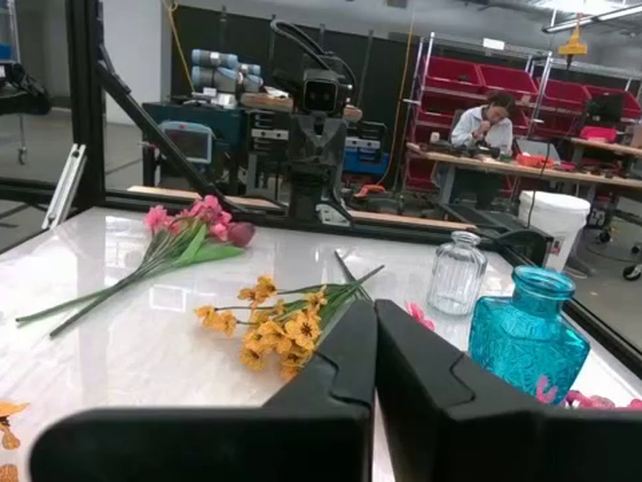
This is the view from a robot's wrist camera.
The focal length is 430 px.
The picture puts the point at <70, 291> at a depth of 46.3 cm.
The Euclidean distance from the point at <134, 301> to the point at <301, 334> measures 19.5 cm.
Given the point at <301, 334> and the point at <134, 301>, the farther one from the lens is the point at <134, 301>.
